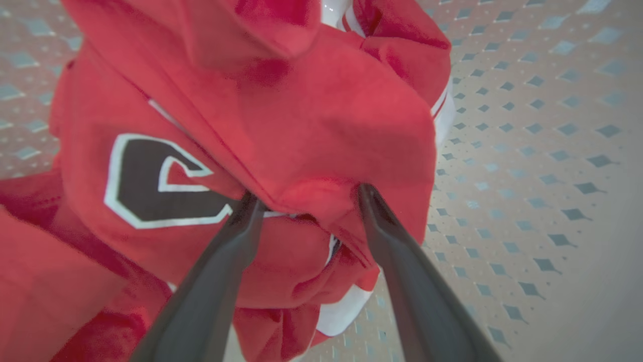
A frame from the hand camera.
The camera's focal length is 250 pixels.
The surface at (513, 228) and the surface at (587, 149): distance?
(A) 88 mm (B) 123 mm (C) 45 mm (D) 63 mm
(C)
For the log: distance between the surface at (554, 18) and the surface at (477, 82)?
(A) 107 mm (B) 51 mm
(B)
What's the distance from my viewpoint to the surface at (513, 228)?
(A) 232 mm (B) 115 mm
(B)
What's the z-distance of the surface at (568, 333) from the camera?
(A) 82 mm (B) 44 mm
(A)
The surface at (587, 149) or the surface at (477, 82), farther from camera?
(A) the surface at (587, 149) (B) the surface at (477, 82)
(B)
the depth at the surface at (554, 18)?
(A) 60 mm (B) 99 mm
(B)
Which one is deeper in the image, the surface at (443, 258) or the surface at (579, 77)?
(A) the surface at (443, 258) (B) the surface at (579, 77)
(A)
